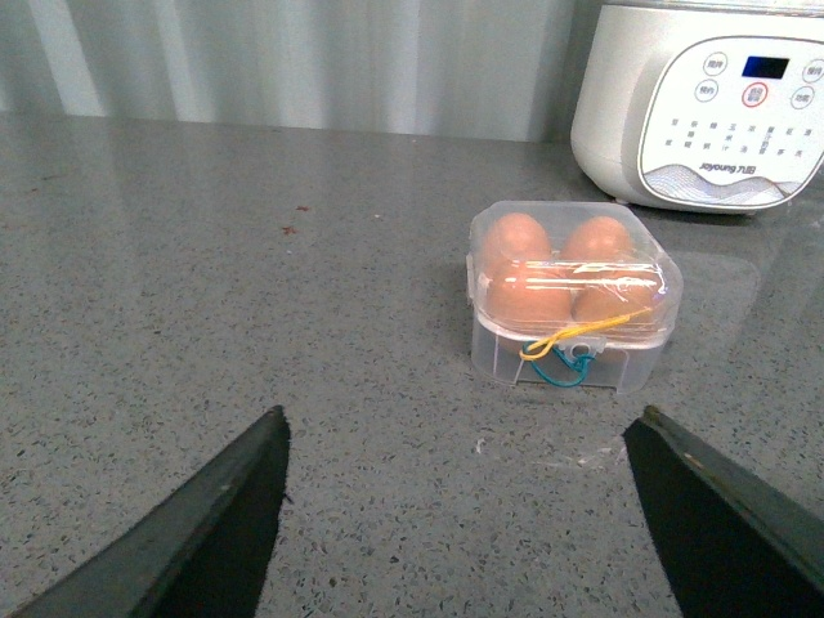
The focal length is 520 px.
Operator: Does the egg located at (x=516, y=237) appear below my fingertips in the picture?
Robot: no
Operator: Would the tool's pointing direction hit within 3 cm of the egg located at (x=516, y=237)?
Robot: no
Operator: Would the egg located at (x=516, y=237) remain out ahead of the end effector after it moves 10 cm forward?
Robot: yes
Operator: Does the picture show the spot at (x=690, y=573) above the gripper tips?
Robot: no
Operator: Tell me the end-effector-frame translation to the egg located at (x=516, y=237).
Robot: right 4.9 cm, then down 3.3 cm, then forward 18.7 cm
